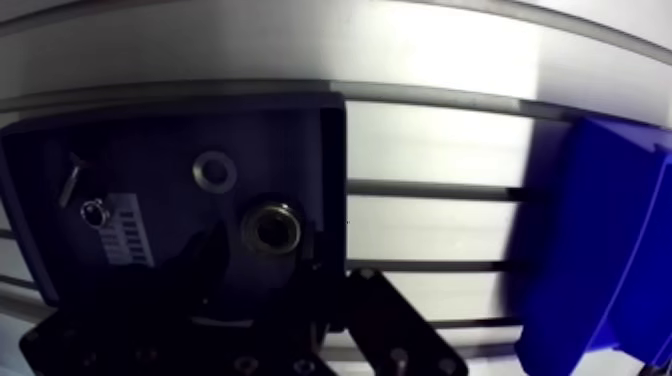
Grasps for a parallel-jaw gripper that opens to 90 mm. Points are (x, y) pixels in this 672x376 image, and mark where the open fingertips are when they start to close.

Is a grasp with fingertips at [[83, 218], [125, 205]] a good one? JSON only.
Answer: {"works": true}

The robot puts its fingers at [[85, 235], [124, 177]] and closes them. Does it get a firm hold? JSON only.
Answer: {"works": true}

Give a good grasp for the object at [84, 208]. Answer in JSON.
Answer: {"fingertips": [[84, 230], [121, 180]]}

